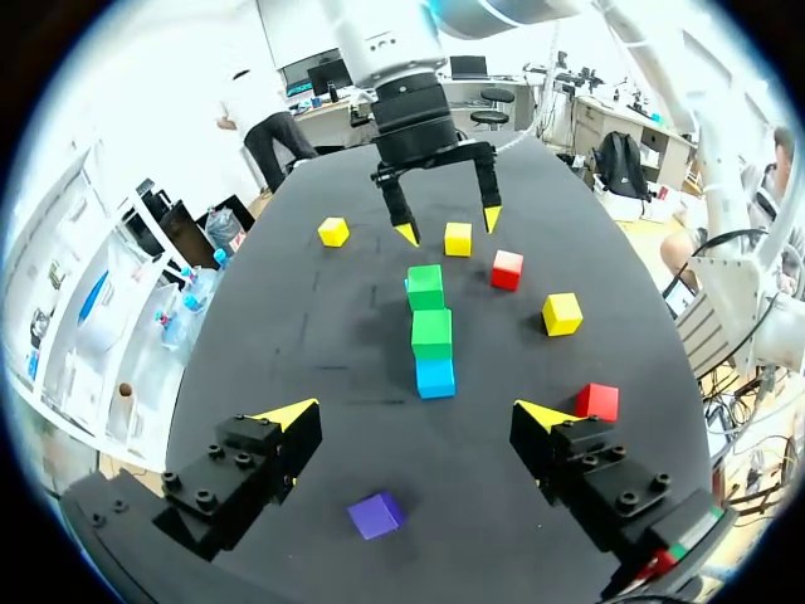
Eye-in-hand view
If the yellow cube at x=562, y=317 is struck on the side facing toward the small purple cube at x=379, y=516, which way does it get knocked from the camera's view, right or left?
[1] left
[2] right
2
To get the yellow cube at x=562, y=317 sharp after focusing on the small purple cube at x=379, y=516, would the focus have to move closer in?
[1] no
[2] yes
1
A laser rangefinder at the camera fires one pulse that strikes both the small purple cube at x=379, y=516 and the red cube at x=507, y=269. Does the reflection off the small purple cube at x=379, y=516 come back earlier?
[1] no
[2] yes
2
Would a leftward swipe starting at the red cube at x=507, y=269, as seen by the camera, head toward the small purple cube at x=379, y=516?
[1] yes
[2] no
1
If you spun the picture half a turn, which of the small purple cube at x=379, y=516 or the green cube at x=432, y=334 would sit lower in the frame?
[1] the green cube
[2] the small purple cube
1
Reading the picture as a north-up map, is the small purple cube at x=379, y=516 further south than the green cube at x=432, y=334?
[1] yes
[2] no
1
